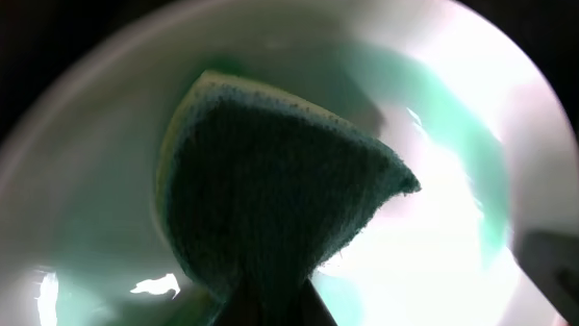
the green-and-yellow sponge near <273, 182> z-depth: 3.8 inches
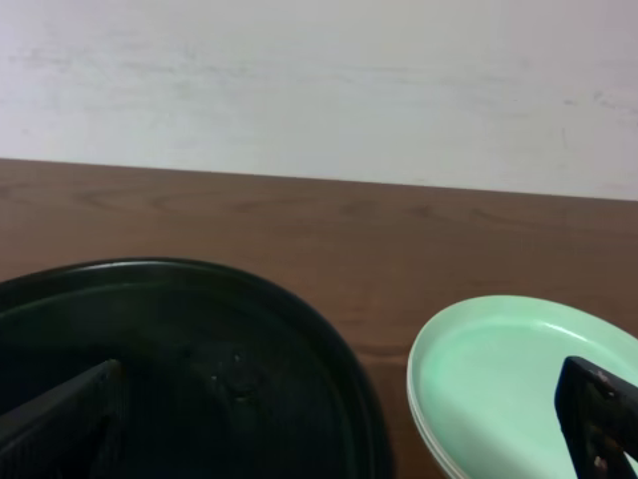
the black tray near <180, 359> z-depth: 12.5 inches
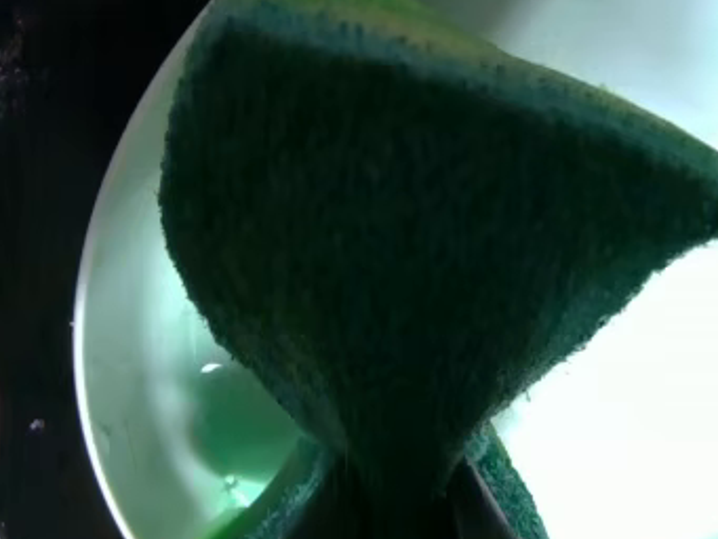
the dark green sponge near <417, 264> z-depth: 3.0 inches
